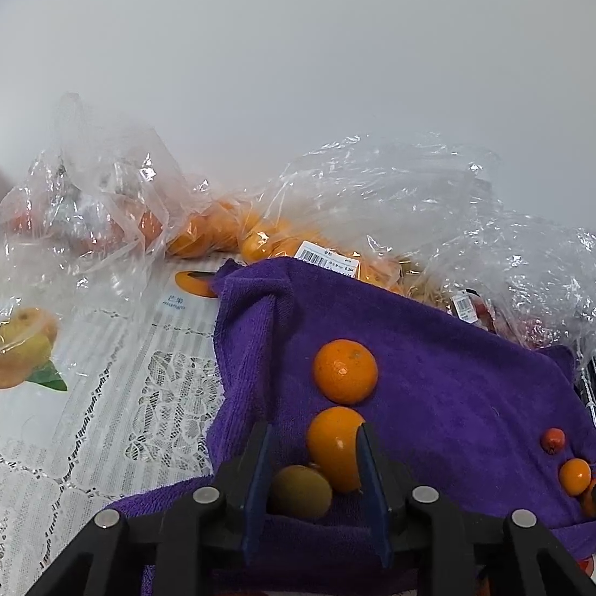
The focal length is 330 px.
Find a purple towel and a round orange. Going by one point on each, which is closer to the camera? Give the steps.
Purple towel: at (429, 372), depth ≈ 26.3 cm
Round orange: at (345, 371), depth ≈ 18.9 cm
Compare the depths: 18.9 < 26.3
Answer: round orange
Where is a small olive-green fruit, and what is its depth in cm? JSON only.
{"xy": [301, 493], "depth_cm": 12.2}
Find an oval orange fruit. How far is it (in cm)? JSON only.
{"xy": [334, 451], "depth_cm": 14.4}
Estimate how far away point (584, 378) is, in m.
0.325
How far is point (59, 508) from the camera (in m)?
0.097
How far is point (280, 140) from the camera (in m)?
0.317
